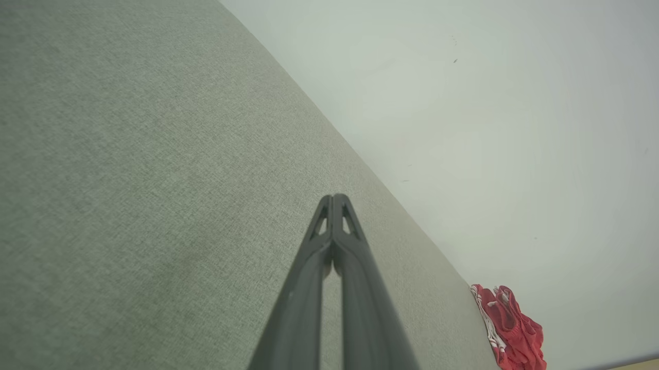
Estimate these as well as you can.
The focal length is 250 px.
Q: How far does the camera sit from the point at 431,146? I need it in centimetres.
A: About 62.3 cm
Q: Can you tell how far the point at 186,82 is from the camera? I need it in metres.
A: About 0.244 m
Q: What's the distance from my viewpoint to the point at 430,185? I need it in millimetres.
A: About 679 mm
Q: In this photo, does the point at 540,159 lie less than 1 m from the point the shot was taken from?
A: Yes
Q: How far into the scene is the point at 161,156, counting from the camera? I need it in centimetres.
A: About 18.2 cm
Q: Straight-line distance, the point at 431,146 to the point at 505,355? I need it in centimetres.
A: About 49.0 cm
